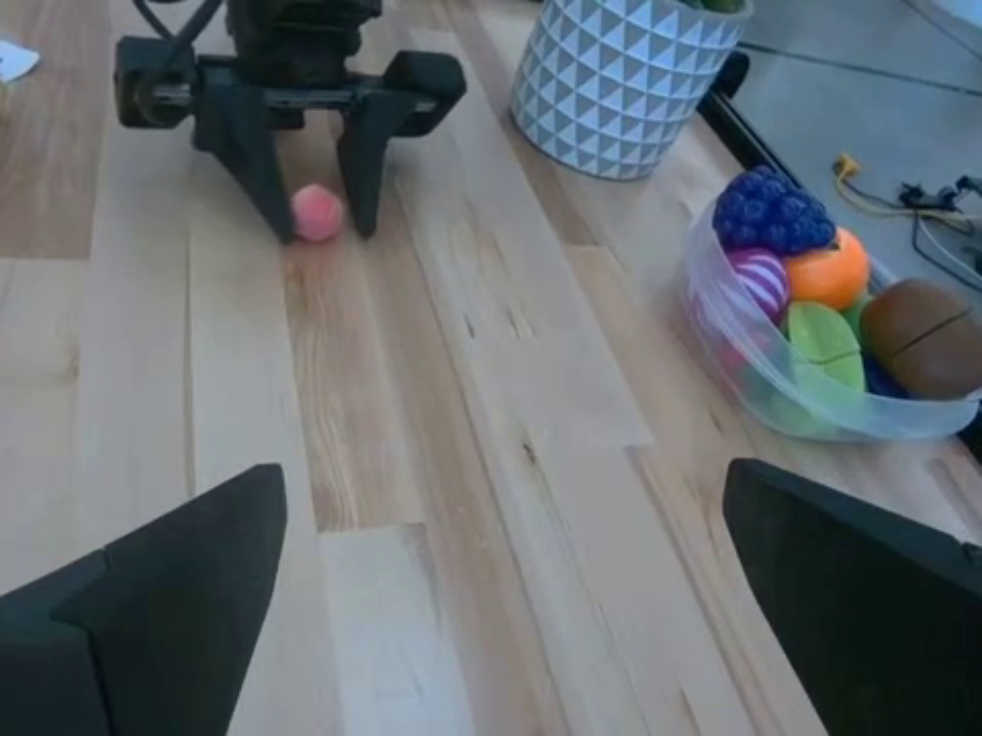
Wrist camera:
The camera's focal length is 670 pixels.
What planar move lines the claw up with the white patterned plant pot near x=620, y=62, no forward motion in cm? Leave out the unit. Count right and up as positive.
[10.0, 9.2]

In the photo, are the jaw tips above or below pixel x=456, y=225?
Below

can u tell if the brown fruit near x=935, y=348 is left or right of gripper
right

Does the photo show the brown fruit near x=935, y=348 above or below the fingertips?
Above

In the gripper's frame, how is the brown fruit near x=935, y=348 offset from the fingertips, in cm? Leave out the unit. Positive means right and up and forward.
[23.9, -5.0, 22.3]

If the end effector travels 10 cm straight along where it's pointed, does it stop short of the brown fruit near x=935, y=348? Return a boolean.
True

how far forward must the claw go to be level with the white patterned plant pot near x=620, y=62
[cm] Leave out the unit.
36.6

